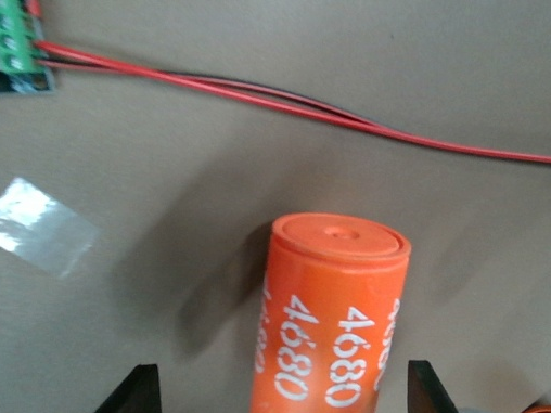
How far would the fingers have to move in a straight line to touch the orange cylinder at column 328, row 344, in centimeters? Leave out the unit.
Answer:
4.9
